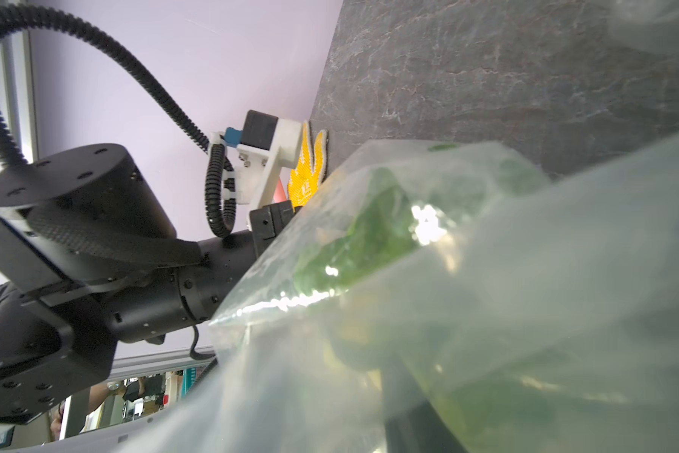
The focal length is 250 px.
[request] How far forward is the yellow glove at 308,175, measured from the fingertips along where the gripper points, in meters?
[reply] ~0.339 meters
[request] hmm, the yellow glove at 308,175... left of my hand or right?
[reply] left
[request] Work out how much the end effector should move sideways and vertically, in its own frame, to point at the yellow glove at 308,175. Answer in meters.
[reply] left 0.041 meters, down 0.036 meters
